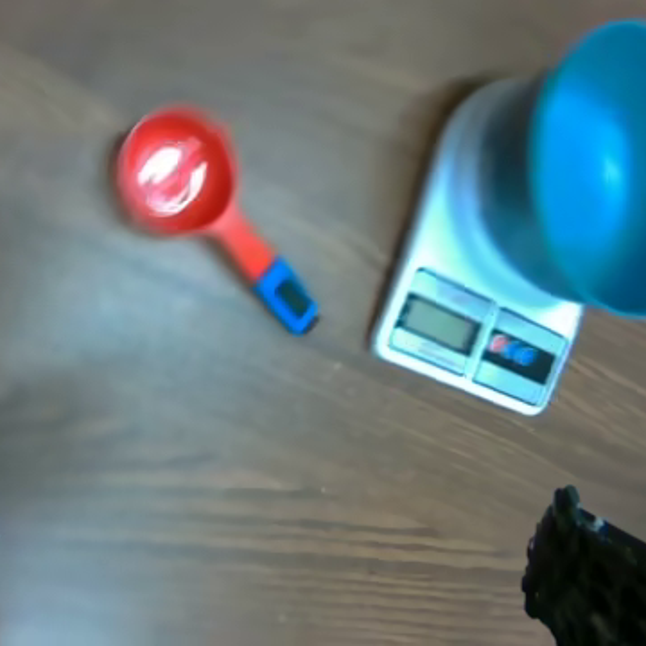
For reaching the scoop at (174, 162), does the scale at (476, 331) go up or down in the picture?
up

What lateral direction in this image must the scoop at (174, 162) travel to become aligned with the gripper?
right

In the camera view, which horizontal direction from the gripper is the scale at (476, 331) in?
right

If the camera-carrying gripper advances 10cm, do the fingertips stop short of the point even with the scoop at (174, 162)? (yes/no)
Yes

